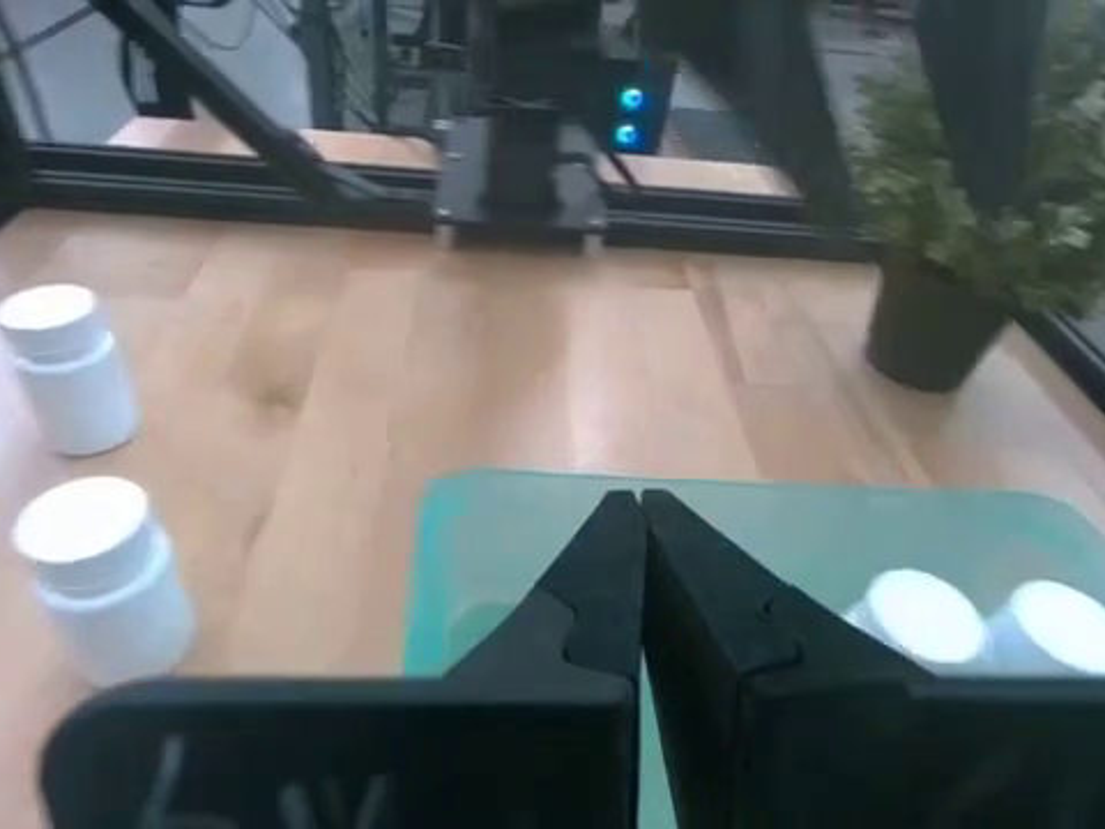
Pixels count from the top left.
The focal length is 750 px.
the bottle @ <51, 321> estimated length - 76 mm.
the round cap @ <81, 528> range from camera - 229 mm.
